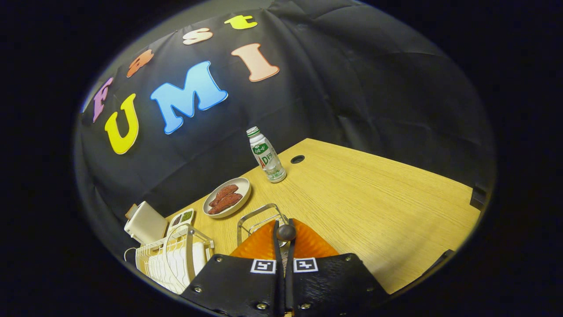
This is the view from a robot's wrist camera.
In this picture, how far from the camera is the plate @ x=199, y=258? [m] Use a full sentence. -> The distance from the camera to the plate @ x=199, y=258 is 0.220 m.
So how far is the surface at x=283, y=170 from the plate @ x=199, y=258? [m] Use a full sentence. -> In the real scene, the surface at x=283, y=170 and the plate @ x=199, y=258 are separated by 0.370 m, point to point.
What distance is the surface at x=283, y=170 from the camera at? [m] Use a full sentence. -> Looking through the camera, the surface at x=283, y=170 is about 0.431 m away.
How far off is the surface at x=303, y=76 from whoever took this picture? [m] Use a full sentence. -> The scene depth at the surface at x=303, y=76 is 0.634 m.
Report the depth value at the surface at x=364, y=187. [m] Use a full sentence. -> Along the camera's viewing axis, the surface at x=364, y=187 is 0.257 m out.
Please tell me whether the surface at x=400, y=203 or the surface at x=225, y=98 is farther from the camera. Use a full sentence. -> Comparing the surface at x=400, y=203 with the surface at x=225, y=98, the object at greater depth is the surface at x=225, y=98.
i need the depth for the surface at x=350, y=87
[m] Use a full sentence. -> Measured from the camera, the surface at x=350, y=87 is 0.536 m away.
